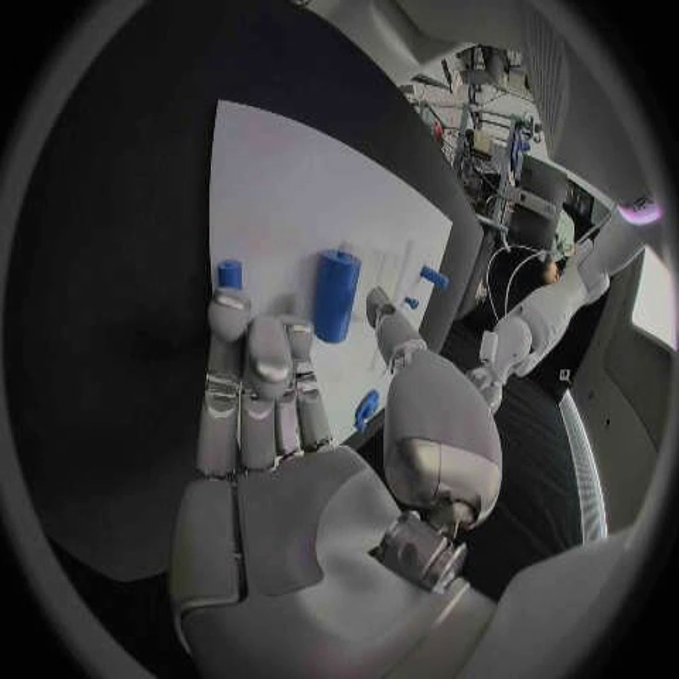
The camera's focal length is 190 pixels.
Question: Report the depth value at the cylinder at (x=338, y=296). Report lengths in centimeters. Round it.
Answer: roughly 15 centimeters

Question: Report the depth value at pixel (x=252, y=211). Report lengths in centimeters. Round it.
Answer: roughly 11 centimeters

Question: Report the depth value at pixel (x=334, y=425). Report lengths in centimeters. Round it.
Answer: roughly 31 centimeters

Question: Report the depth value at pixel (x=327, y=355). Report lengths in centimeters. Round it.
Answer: roughly 22 centimeters

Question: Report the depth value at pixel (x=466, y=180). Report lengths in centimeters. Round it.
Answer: roughly 100 centimeters

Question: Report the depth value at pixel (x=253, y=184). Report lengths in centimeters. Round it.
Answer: roughly 10 centimeters

